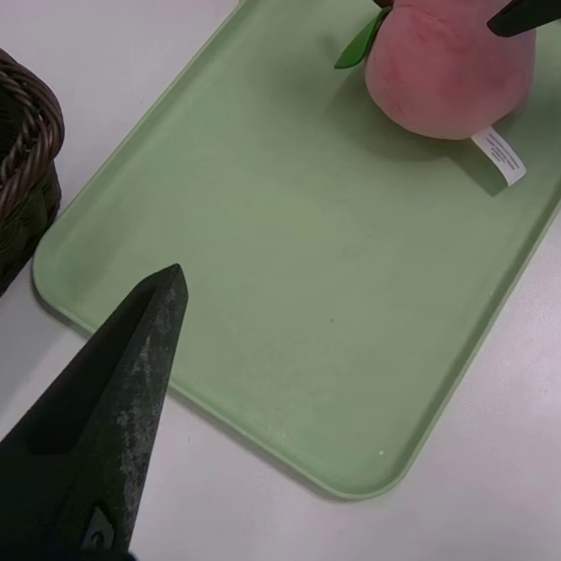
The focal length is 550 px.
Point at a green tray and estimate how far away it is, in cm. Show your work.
Position in the image: (347, 232)
Endpoints: (183, 72), (511, 287)
Apparent size = √((511 - 183)² + (287 - 72)²) = 392 px
Physical size ≈ 27.1 cm
Distance from the camera = focal length × physical size / apparent size = 550 × 27.1 / 392 = 38.0 cm
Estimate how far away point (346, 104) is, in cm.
38.5
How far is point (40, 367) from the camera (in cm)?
33.6
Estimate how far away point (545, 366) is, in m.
0.343
